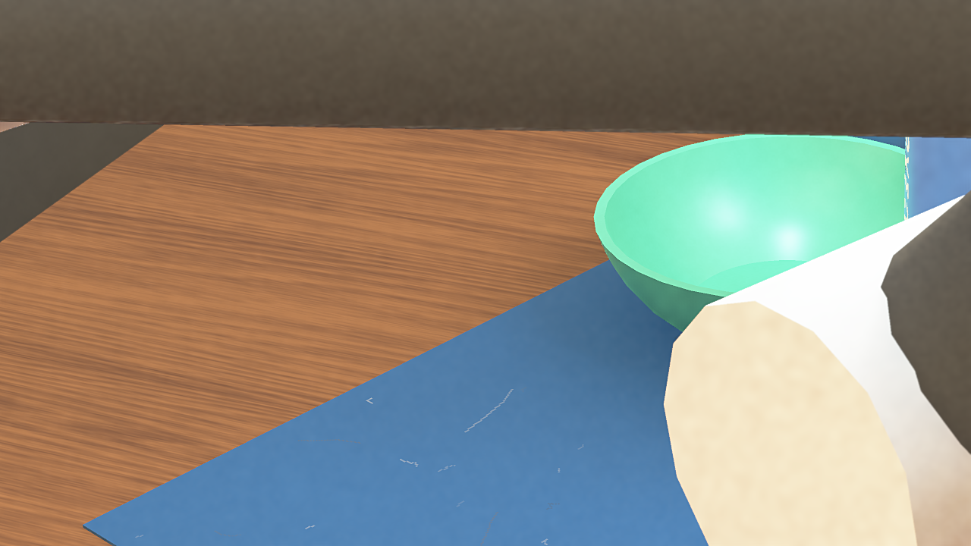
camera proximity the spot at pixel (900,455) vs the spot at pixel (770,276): the spot at pixel (900,455)
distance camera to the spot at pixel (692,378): 45.2 centimetres
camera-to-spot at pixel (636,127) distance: 42.1 centimetres
